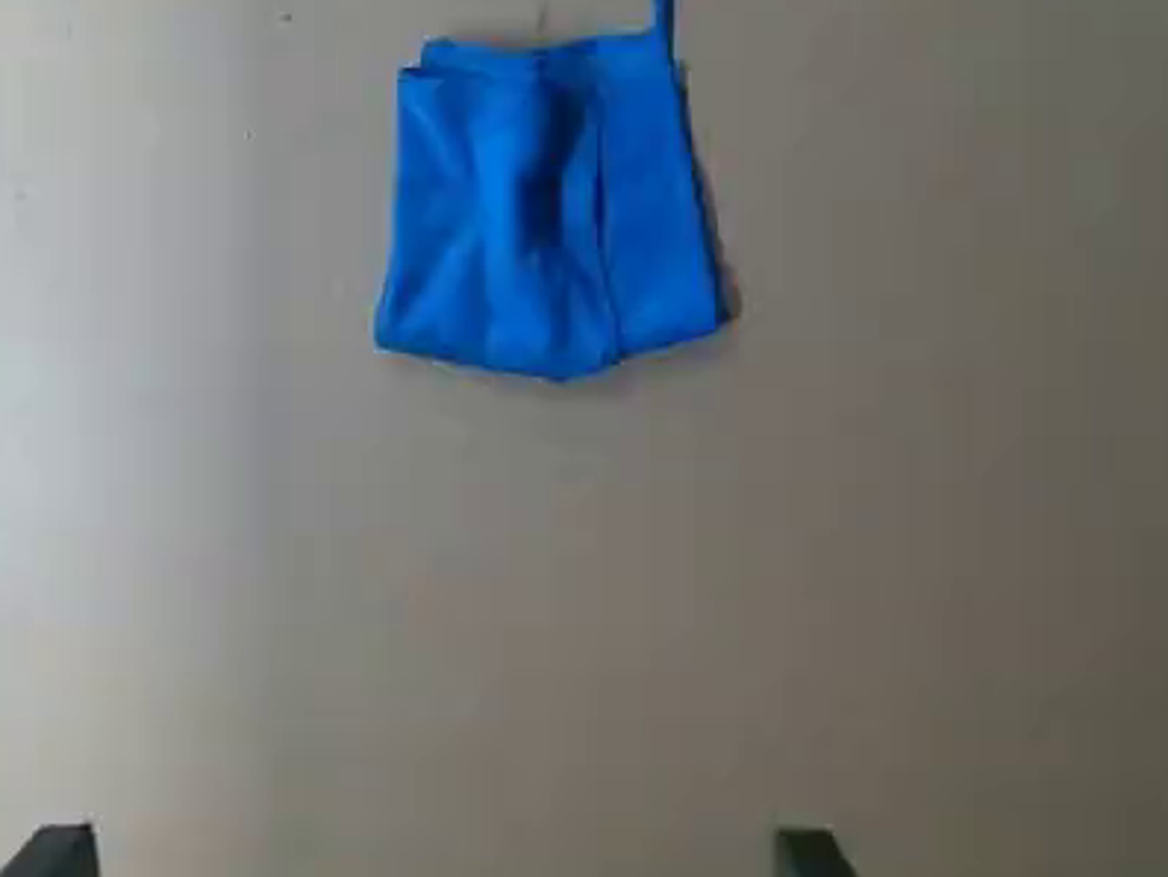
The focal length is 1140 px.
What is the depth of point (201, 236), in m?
0.547
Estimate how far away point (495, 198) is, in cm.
51.9
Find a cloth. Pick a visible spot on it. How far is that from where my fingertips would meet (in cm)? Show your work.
Where the fingertips would meet: at (444, 840), depth: about 15.6 cm
Cloth: at (551, 245), depth: about 53.3 cm
Ahead = object depth - fingertip depth = 53.3 - 15.6 = 37.7 cm
Right of the fingertips: about 2.9 cm
Down from the fingertips: about -14.6 cm
Straight-line distance = sqrt(ahead^2 + right^2 + down^2) = sqrt(37.7^2 + 2.9^2 + (-14.6)^2) = 40.5 cm
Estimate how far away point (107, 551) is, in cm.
58.6
